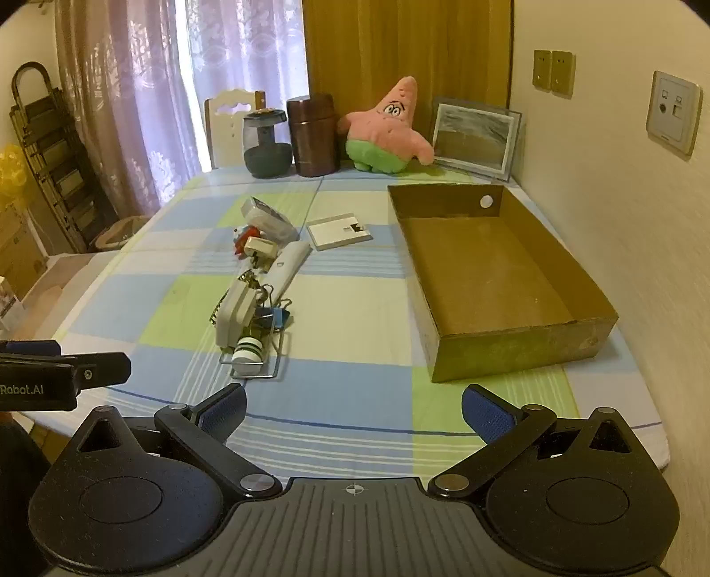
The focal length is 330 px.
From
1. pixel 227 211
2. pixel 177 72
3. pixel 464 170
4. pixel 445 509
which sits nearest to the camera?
pixel 445 509

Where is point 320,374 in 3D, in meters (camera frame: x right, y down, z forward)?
(-0.034, 0.067, 0.326)

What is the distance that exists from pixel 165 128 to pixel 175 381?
1775mm

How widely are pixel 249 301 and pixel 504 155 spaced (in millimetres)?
627

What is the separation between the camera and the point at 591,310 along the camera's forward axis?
0.31 m

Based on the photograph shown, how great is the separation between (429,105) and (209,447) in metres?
0.84

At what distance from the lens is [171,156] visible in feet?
5.12

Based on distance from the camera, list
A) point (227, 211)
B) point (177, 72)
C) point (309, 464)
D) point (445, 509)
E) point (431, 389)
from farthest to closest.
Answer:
point (177, 72), point (227, 211), point (431, 389), point (309, 464), point (445, 509)

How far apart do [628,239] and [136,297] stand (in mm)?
707

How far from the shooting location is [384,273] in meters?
0.45

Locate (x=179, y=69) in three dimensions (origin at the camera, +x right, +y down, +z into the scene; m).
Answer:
(-0.902, -1.230, 1.208)

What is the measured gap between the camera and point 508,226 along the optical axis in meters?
0.52

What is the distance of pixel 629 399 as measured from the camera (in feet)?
0.85

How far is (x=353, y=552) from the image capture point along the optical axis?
0.04 m

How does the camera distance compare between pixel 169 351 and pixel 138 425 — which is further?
pixel 169 351

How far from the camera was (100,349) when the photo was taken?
0.35m

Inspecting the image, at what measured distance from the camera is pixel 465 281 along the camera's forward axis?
1.373ft

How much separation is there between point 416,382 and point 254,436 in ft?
0.53

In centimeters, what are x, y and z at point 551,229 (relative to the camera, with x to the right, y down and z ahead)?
(36.4, -14.4, 52.2)

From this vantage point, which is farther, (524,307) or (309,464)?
(524,307)

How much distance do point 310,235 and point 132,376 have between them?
0.34 meters

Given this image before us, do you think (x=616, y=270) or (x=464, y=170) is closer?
(x=616, y=270)

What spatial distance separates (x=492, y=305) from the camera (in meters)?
0.38
